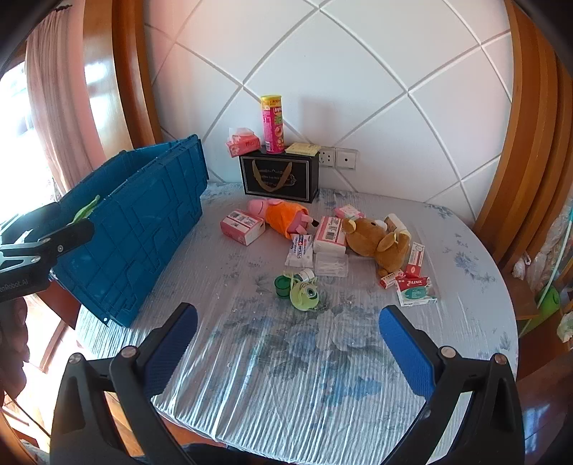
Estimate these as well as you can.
Which has the larger depth value, the tube pack near (301,251) or the tissue pack near (244,141)?
The tissue pack is deeper.
Next: the pink snack can near (271,122) or the brown bear plush near (375,243), which is closer to the camera?
The brown bear plush sits closer.
Looking at this photo, what's the depth of the white-pink pack near (331,234) (inches)?
Roughly 23.7in from the viewpoint.
Compare the depth of the small green cup near (283,287) and the pink pig plush near (283,215); which is closer to the camera?
Going with the small green cup.
How far are the white-pink pack near (331,234) and the green one-eyed toy near (304,292) from each other (inches)?
Around 8.2in.
Which is farther out, the black gift box near (279,175) or point (296,332)?
The black gift box near (279,175) is deeper.
I'm trying to tell which is farther from the camera, the green one-eyed toy near (304,292) or point (359,120).
Point (359,120).
